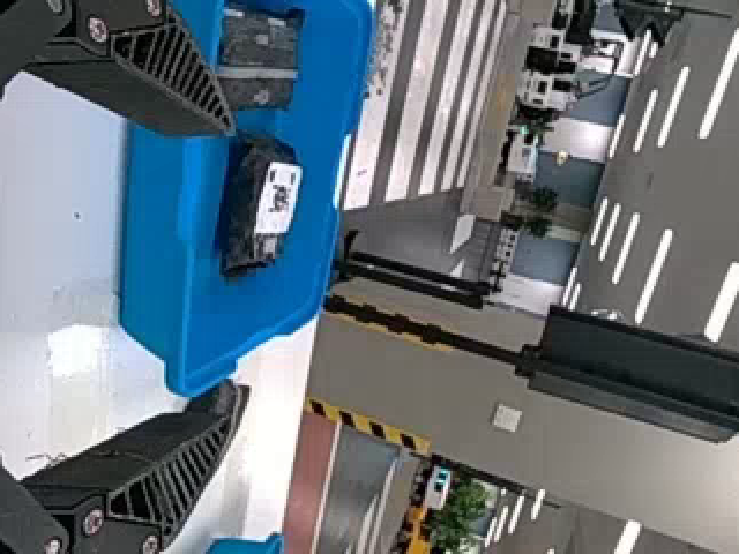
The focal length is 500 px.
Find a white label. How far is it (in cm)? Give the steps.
Location: (278, 197)
Opposite edges: (271, 234), (286, 164)
Apparent span = √((286 - 271)² + (234 - 164)²) = 72 px
Real span ≈ 6.7 cm
Depth = focal length · real span / apparent span = 500 · 6.7 / 72 = 46.5 cm
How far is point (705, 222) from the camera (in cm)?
519.0
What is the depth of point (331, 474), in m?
4.048
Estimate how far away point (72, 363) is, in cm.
34.0
